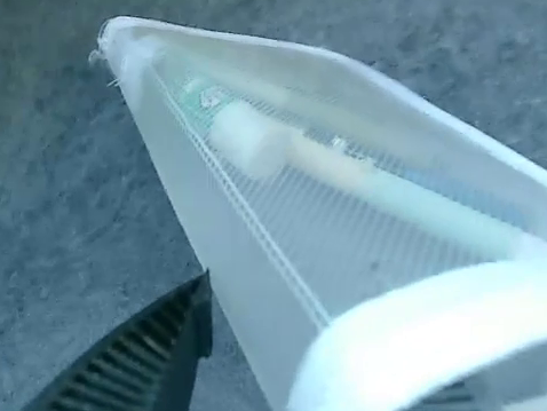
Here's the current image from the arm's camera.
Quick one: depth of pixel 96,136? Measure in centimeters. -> 30.4 centimeters
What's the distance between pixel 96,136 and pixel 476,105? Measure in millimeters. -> 218 millimeters
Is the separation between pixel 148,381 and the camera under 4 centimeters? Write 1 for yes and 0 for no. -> 0
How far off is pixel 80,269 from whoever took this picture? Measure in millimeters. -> 307 millimeters
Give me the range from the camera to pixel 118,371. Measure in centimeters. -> 9.4 centimeters
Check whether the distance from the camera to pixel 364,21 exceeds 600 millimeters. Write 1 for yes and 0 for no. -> 0
